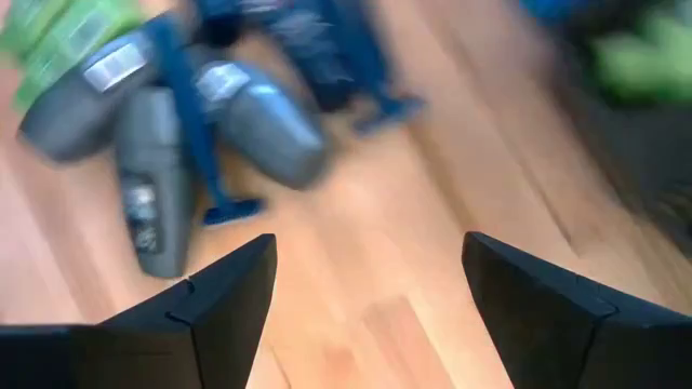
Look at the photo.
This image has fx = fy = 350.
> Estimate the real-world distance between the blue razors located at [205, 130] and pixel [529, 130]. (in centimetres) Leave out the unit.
17.7
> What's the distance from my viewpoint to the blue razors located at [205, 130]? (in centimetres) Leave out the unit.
19.8
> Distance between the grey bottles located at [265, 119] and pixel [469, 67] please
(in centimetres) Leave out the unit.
11.5
